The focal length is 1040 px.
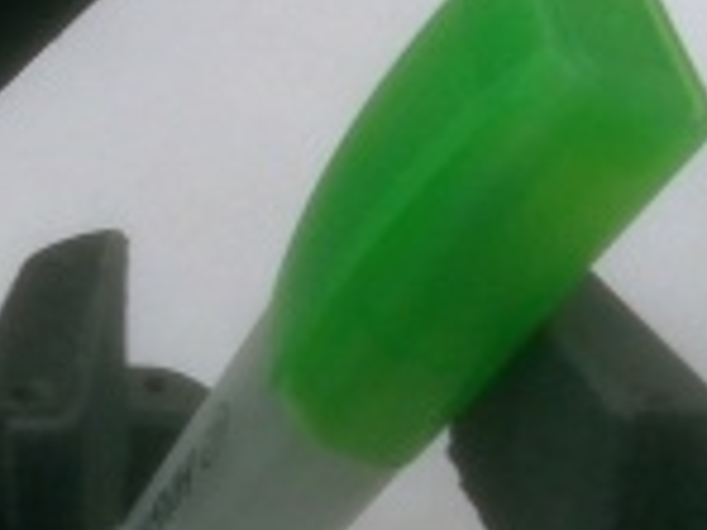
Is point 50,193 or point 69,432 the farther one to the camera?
point 50,193

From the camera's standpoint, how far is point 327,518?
0.099 m

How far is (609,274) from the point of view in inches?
9.32

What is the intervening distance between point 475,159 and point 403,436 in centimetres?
3.2

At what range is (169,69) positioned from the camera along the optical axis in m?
0.376

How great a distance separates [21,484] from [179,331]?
0.214m

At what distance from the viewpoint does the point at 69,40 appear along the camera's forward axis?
0.427 m

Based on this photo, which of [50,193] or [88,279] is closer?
[88,279]

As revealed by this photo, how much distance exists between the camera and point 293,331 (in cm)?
8.0

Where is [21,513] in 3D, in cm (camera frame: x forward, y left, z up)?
(6.9, 2.3, -1.7)

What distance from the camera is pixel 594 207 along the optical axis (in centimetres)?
6.6

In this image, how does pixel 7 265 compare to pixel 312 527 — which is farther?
pixel 7 265

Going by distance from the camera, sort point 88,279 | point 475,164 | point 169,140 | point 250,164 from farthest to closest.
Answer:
point 169,140
point 250,164
point 88,279
point 475,164

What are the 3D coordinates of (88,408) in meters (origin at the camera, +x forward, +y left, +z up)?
(0.071, 0.019, -0.010)

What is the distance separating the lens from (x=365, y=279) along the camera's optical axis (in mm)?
66

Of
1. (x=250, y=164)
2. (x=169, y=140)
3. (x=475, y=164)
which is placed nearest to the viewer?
(x=475, y=164)

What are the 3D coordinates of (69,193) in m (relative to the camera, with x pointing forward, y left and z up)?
(0.348, 0.098, 0.025)

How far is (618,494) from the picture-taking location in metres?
0.072

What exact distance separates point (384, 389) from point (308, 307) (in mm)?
14

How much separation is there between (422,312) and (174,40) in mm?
340

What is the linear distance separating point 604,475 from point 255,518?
39mm

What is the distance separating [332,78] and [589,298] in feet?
0.843

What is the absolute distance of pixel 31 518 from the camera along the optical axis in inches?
2.71
